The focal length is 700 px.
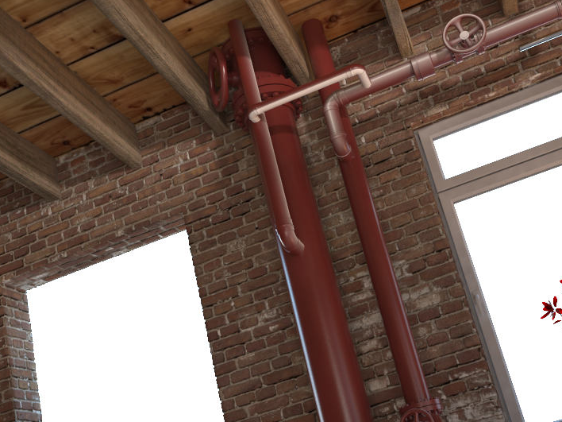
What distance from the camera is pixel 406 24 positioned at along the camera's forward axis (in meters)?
4.09

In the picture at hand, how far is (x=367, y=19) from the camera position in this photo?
412cm

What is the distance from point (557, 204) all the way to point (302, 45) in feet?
5.55

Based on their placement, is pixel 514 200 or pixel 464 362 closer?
pixel 464 362

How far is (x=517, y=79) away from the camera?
3723 millimetres

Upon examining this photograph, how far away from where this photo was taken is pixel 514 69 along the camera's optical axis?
3.75 metres

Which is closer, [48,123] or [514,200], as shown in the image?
[514,200]

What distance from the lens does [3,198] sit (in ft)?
15.6

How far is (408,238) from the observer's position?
3648 millimetres

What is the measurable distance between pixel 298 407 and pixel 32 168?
219 cm

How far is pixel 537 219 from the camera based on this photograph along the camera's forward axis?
3.52 m

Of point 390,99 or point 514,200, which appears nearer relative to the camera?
point 514,200

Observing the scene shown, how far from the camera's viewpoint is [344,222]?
12.5 ft

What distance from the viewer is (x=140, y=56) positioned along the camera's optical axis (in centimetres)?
404

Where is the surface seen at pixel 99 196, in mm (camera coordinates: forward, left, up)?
(4485, 1111, 79)

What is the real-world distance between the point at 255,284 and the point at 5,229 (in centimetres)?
181

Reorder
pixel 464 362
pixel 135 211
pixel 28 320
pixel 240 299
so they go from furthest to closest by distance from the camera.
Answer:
pixel 28 320, pixel 135 211, pixel 240 299, pixel 464 362

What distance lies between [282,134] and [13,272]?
6.52ft

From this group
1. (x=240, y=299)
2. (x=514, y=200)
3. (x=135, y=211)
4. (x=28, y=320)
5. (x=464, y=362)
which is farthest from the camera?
(x=28, y=320)

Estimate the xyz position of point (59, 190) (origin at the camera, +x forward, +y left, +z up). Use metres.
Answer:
(4.60, 1.39, 0.12)

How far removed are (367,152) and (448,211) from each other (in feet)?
1.86

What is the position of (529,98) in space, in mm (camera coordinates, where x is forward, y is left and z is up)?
(3743, -1324, 604)

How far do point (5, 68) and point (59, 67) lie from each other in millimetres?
392
